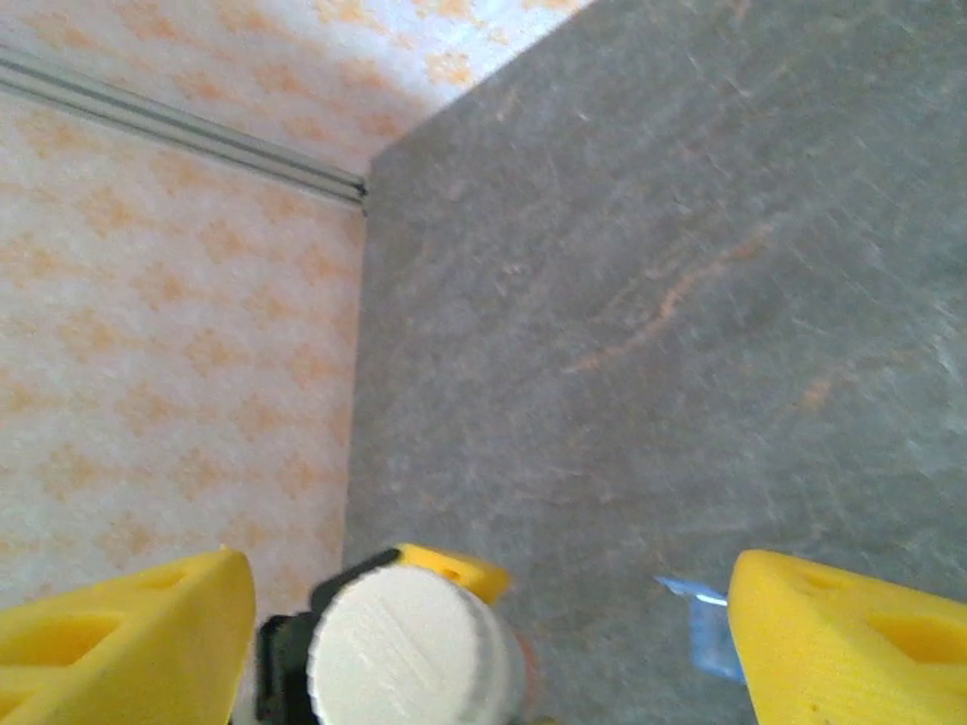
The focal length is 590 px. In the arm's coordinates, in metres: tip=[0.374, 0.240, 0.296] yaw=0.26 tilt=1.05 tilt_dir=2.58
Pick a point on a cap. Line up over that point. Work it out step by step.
Cap: pixel (405, 650)
Going straight down, the gripper lands at: (962, 525)
Offset right in the image: about -0.048 m
Offset up in the image: about -0.020 m
Image right, in the arm's axes = (cos(yaw), sin(yaw)) = (cos(0.26), sin(0.26)) = (0.966, 0.257)
Image up, in the arm's axes = (-sin(yaw), cos(yaw)) = (-0.257, 0.966)
Move = offset right * image right + offset up * image up = -0.048 * (0.966, 0.257) + (-0.020) * (-0.257, 0.966) = (-0.041, -0.032) m
Goal = tip + move = (0.374, 0.240) + (-0.041, -0.032) = (0.333, 0.208) m
Distance to move = sqrt((-0.041)^2 + (-0.032)^2) = 0.052 m
Lined up before the move (within 0.02 m)? 0.052 >= 0.02, so no
